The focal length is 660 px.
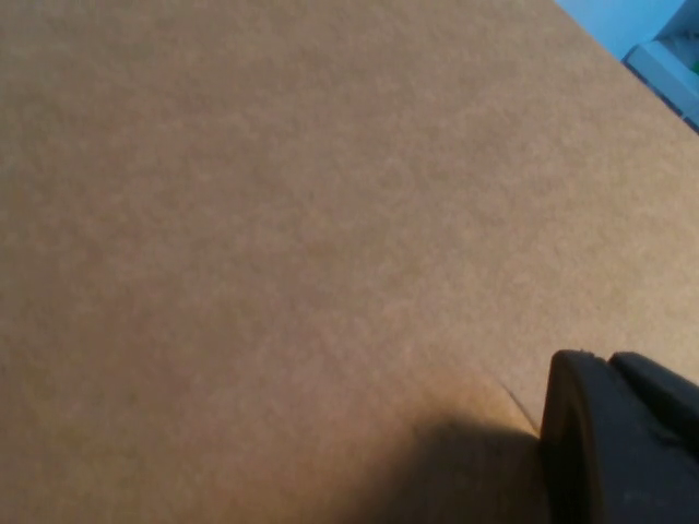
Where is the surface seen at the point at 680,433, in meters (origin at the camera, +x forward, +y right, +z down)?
(0.077, 0.039, 0.019)

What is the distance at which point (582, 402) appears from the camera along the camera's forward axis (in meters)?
0.090

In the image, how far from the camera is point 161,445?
0.119m

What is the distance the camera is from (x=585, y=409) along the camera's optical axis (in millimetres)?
86

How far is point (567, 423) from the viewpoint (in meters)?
0.103

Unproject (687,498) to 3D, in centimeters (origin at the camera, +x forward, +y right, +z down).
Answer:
(4.6, 2.4, 1.6)

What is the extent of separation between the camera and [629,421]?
0.078 meters

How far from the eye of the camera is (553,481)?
0.108 metres

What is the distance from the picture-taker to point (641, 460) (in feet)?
0.202

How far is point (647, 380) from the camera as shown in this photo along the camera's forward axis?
0.326 feet

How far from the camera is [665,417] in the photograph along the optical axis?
85 millimetres
